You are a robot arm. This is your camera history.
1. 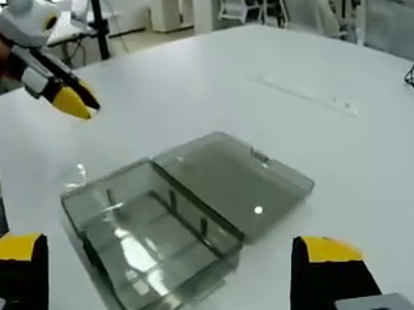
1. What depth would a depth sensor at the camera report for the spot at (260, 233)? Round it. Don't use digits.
twenty-four centimetres
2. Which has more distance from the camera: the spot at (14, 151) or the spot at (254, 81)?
the spot at (254, 81)
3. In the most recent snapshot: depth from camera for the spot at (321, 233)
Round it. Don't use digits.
twenty-seven centimetres
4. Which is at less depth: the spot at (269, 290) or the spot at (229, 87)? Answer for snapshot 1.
the spot at (269, 290)
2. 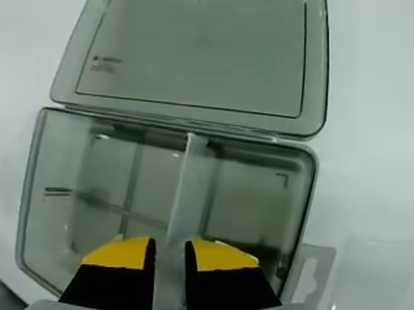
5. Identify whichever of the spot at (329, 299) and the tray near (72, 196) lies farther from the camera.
the tray near (72, 196)
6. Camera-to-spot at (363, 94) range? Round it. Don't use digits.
fourteen centimetres
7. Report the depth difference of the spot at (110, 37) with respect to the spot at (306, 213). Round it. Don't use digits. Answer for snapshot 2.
six centimetres
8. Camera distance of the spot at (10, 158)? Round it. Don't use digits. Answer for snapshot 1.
thirty-nine centimetres
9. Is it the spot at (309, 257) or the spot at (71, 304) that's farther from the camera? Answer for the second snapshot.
the spot at (309, 257)
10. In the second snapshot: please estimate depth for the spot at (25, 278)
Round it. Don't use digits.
twenty centimetres
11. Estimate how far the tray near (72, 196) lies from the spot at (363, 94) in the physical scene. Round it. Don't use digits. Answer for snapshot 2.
twenty-one centimetres
